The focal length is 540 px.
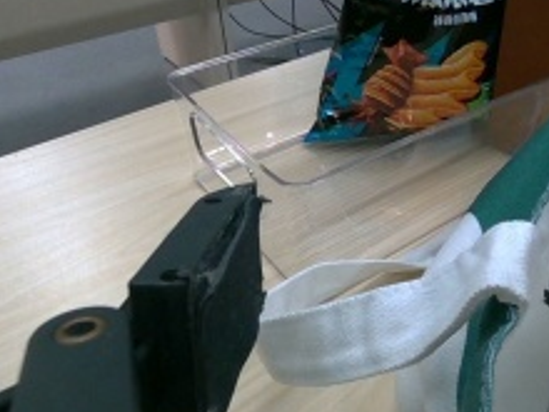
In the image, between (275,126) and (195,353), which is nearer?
(195,353)

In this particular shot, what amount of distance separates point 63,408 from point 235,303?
3.4 cm

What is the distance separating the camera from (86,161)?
54.3 centimetres

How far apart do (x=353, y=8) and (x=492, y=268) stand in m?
0.289

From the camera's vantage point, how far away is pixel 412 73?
36.4 centimetres

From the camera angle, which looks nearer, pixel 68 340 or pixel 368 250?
pixel 68 340

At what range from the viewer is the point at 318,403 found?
261 millimetres

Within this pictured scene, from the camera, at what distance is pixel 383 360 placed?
11.6 cm

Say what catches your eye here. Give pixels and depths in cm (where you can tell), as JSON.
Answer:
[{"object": "tray", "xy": [250, 133]}, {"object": "white strap", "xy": [375, 320], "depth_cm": 11.6}]

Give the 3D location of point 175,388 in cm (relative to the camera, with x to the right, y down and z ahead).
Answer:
(-1.3, 2.4, 7.6)

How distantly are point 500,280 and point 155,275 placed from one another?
0.059 meters

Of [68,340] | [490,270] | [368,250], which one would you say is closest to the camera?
[68,340]

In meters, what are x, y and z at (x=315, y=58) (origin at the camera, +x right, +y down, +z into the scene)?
(0.036, -0.126, 0.460)

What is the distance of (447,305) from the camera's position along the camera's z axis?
0.107 meters

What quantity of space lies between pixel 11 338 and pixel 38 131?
1.177 m

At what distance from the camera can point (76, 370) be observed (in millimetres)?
64

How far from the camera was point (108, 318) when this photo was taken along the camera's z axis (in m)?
0.073

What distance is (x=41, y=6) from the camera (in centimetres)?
78.5
